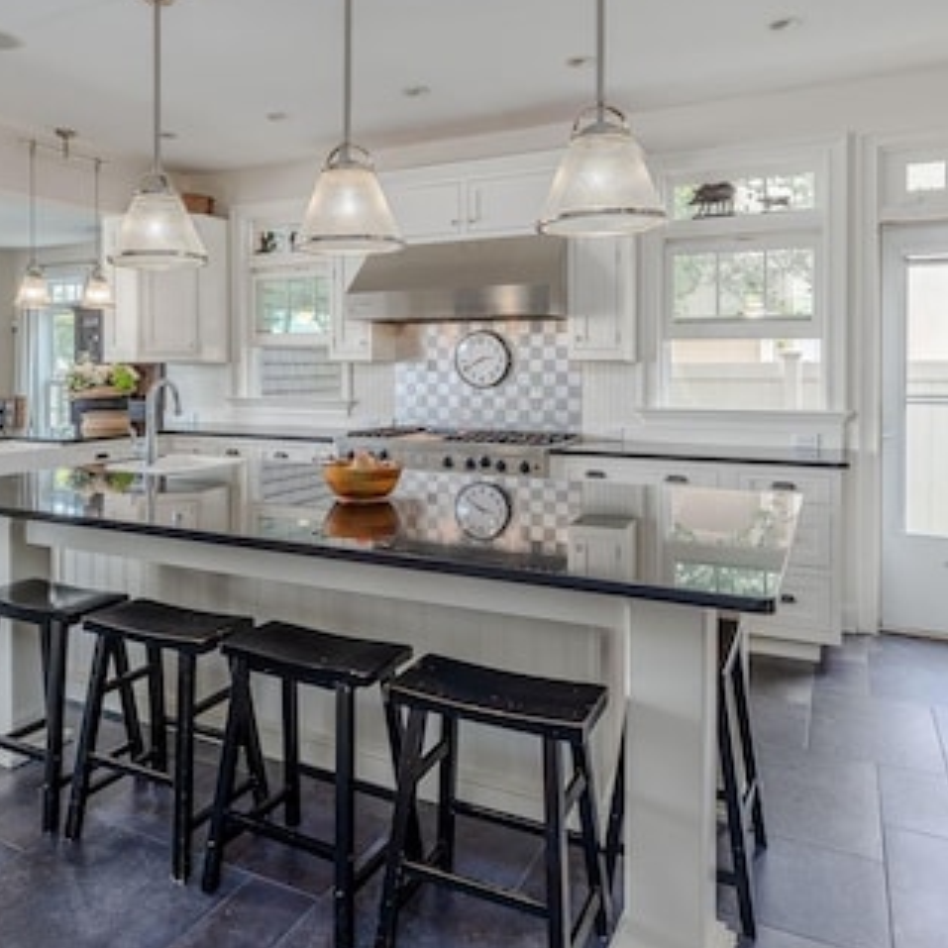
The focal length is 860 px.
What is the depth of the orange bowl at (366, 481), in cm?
250.4
